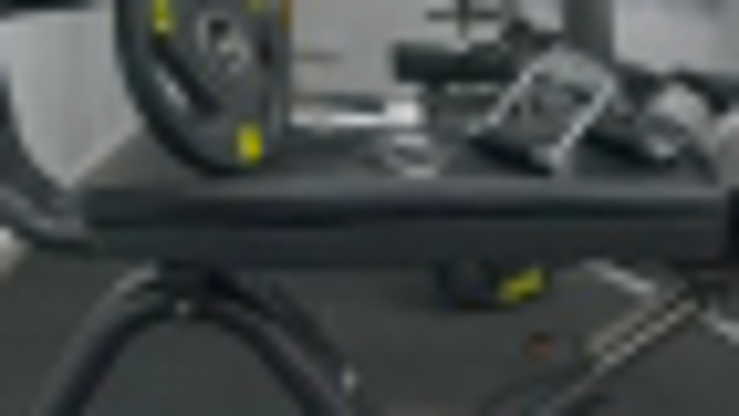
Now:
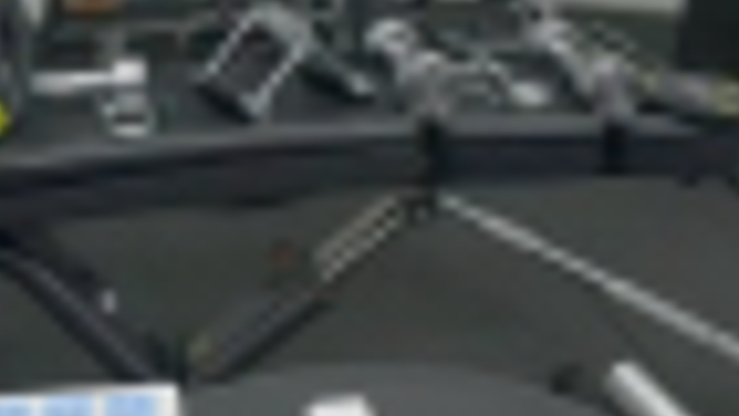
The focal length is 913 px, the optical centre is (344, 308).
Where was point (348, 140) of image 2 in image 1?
[654, 203]
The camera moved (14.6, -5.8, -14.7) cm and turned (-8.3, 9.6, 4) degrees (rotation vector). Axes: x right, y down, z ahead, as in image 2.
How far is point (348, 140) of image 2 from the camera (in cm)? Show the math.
In image 1: (654, 203)
Lens distortion: too large to triangulate
Depth by eye ≈ 102.6 cm
